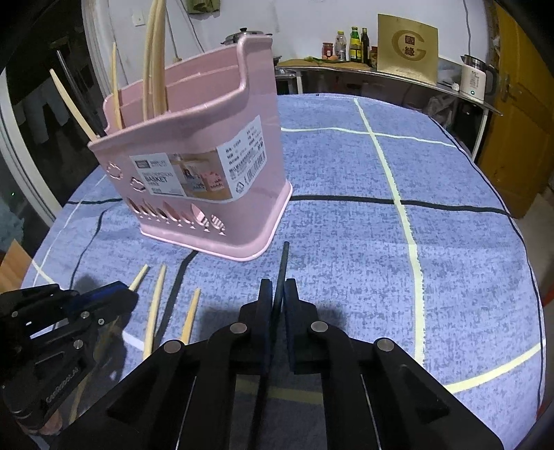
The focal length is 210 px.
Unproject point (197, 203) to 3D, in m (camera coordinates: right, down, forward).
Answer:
(-0.048, -0.018, 0.125)

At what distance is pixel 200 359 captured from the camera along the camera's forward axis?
65 mm

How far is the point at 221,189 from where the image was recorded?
110mm

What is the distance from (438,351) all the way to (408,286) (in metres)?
0.051

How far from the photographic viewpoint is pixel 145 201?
0.148 metres

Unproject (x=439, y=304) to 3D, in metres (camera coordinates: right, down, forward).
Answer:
(0.109, 0.048, 0.105)

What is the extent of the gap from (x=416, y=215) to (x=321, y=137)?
16.7 centimetres

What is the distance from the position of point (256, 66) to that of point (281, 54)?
1427 millimetres

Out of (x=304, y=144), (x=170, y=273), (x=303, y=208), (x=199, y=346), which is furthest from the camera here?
(x=304, y=144)

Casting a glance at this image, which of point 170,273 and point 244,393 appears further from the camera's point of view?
point 170,273

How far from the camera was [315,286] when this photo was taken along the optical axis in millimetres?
131

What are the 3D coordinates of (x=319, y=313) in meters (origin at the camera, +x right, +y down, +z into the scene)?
(0.026, 0.048, 0.120)

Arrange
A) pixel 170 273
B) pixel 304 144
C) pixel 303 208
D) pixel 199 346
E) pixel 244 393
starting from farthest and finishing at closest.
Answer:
pixel 304 144 → pixel 303 208 → pixel 170 273 → pixel 244 393 → pixel 199 346

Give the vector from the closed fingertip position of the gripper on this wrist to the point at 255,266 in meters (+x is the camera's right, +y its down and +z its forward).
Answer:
(-0.016, -0.013, 0.018)

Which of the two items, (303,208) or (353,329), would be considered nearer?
(353,329)

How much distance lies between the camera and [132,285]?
146 mm

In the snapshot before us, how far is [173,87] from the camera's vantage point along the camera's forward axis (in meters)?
0.108

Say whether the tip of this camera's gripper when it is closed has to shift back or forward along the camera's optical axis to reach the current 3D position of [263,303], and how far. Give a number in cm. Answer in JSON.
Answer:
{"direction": "back", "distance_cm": 3.4}

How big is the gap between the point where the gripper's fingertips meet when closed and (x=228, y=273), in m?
0.039

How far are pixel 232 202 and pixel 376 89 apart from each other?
1.353 metres

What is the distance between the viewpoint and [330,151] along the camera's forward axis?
0.236 m

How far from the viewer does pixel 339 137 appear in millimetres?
259

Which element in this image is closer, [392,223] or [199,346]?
[199,346]

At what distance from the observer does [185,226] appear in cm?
15.5

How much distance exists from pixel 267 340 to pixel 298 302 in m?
0.028

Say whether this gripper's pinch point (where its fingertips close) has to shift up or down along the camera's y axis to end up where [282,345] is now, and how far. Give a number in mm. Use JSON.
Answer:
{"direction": "down", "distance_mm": 28}

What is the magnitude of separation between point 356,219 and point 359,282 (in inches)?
2.21
